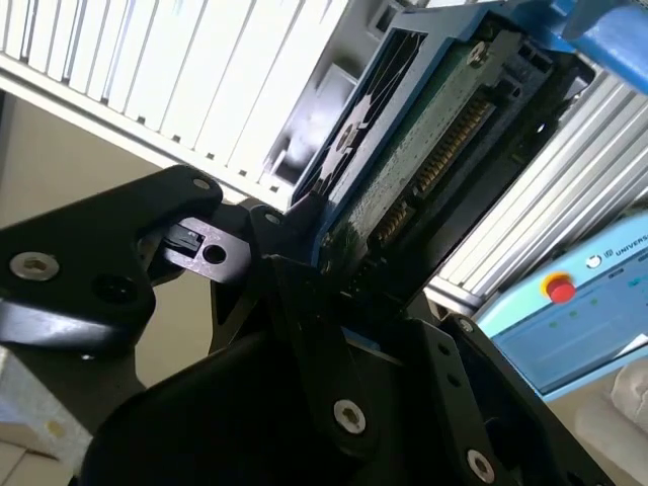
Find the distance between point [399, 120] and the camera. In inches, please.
4.6 in
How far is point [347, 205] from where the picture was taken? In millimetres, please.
128 mm
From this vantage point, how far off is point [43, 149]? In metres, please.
1.320 m
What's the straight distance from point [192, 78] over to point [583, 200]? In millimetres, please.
460 mm
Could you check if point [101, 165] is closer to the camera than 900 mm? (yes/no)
no
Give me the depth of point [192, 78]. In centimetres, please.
41.1 cm
